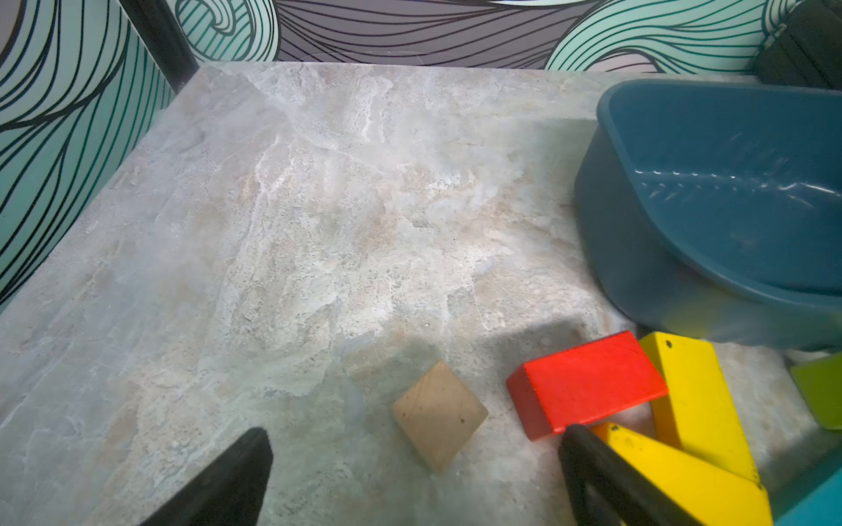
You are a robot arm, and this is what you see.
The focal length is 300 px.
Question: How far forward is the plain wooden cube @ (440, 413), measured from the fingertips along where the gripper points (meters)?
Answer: 0.017 m

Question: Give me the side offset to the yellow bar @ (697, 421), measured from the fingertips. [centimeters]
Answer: Right 12.6 cm

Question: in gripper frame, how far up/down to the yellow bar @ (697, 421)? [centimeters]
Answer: Down 2.9 cm

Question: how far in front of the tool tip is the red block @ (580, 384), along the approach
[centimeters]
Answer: 2.7 cm

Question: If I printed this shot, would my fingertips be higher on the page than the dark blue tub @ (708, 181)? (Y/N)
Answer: N

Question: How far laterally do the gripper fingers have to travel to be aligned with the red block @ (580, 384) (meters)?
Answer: Right 0.069 m

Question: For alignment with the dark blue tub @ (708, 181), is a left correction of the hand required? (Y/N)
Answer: N

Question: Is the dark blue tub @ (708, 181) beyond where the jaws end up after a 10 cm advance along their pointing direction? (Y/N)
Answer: Y

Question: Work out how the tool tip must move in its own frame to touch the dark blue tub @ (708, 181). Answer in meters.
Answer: Right 0.228 m; up 0.039 m; forward 0.170 m

